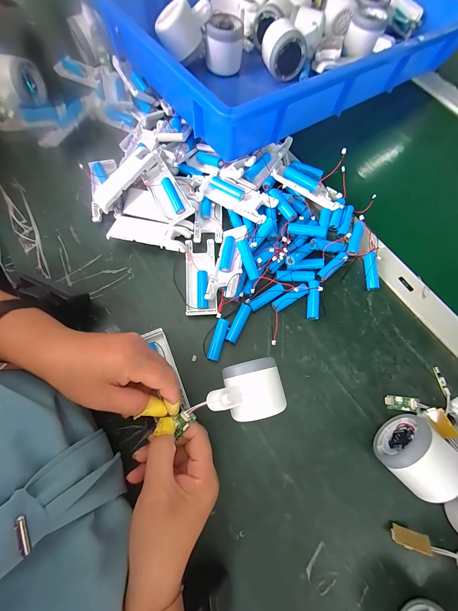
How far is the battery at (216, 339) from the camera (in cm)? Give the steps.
Endpoints: (224, 319), (211, 360)
True size: about 5.3 cm
Size in pixels = sqrt((224 - 211)^2 + (360 - 319)^2) = 43 px
Focal length: about 240 px
Distance = focal length * true size / size in pixels = 240 * 5.3 / 43 = 29.6 cm
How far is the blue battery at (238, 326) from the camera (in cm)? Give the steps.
Endpoints: (248, 304), (229, 342)
True size: about 5.3 cm
Size in pixels = sqrt((248 - 229)^2 + (342 - 304)^2) = 42 px
Distance = focal length * true size / size in pixels = 240 * 5.3 / 42 = 30.3 cm
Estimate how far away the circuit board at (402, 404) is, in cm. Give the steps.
Endpoints: (384, 401), (419, 406)
True size: about 4.1 cm
Size in pixels = sqrt((419 - 384)^2 + (406 - 401)^2) = 35 px
Distance = focal length * true size / size in pixels = 240 * 4.1 / 35 = 28.1 cm
